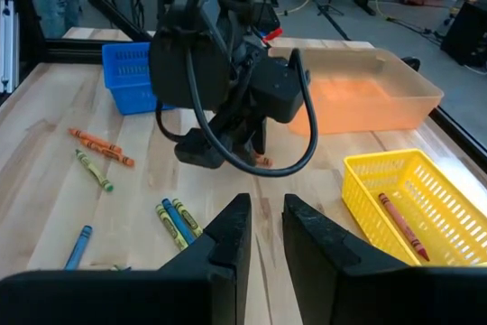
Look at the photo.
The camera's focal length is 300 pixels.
If the green crayon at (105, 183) were slid right in the camera's view with the gripper held still, would the two get closer?
Answer: yes
If I push the green crayon from its left side, will it move toward the centre or away from the centre of the photo?
Answer: toward the centre
If someone looks at this photo as it is, which side, right or left, should they search for the yellow slotted plastic bin at (464, 240)?
Answer: right
